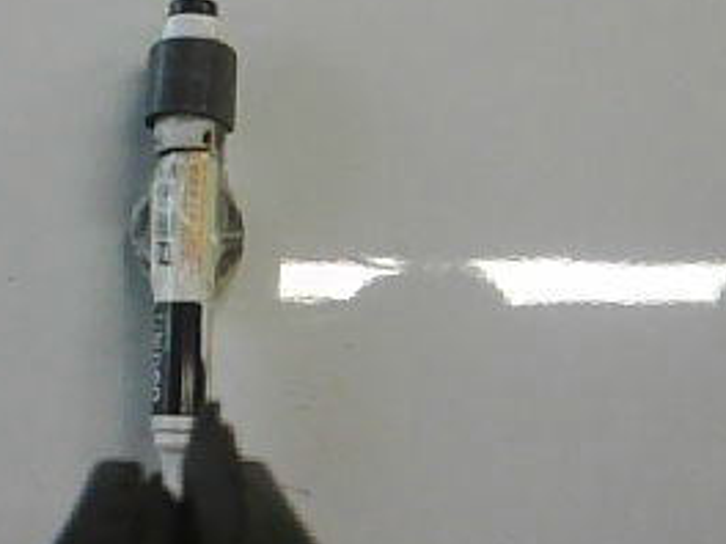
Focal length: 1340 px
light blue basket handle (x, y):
No light blue basket handle in this image
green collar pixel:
Not in this picture
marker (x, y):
column 180, row 240
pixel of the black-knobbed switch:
Not in the image
